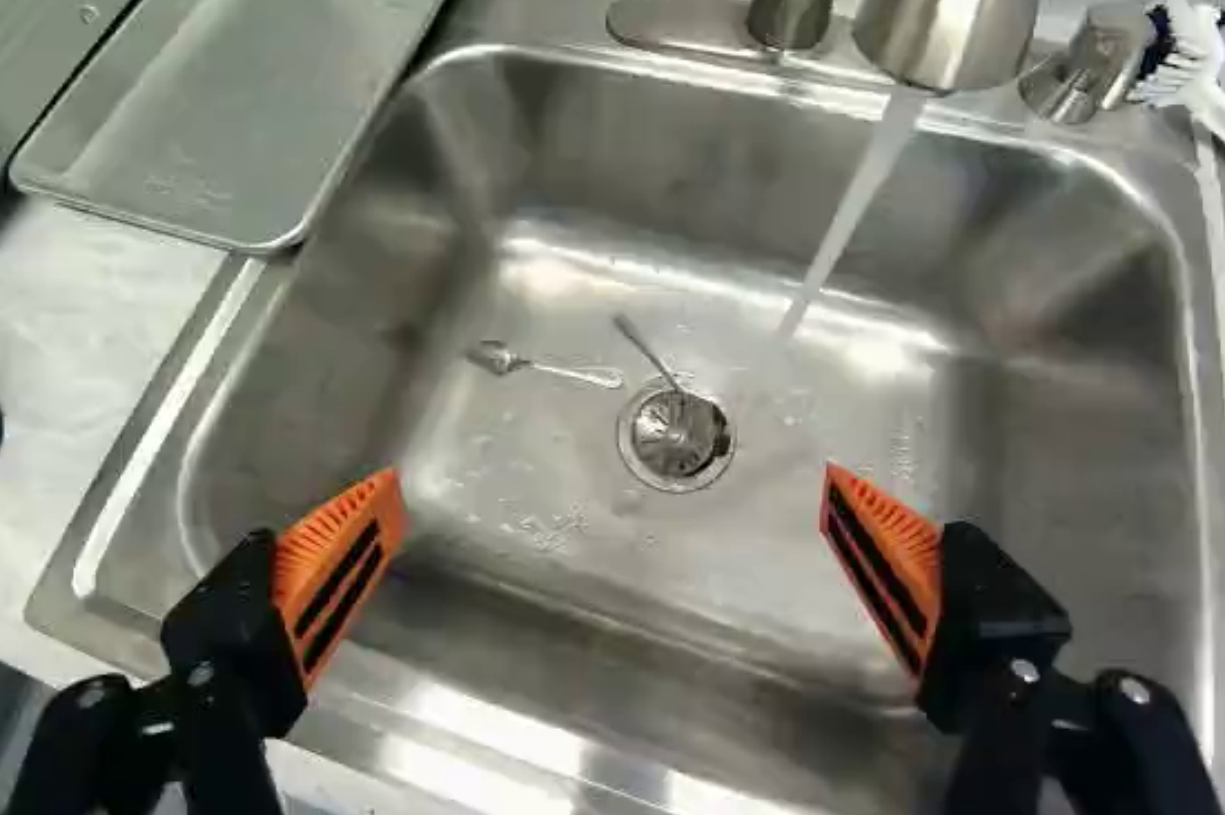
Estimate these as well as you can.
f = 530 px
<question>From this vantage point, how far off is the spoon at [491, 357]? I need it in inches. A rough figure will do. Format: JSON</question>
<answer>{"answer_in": 21}</answer>
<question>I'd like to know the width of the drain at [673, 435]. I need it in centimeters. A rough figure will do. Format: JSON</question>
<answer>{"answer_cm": 11}</answer>
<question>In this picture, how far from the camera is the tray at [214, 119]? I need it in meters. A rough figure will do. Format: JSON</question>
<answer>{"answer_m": 0.38}</answer>
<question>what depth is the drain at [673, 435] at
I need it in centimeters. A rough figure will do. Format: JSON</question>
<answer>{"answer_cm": 51}</answer>
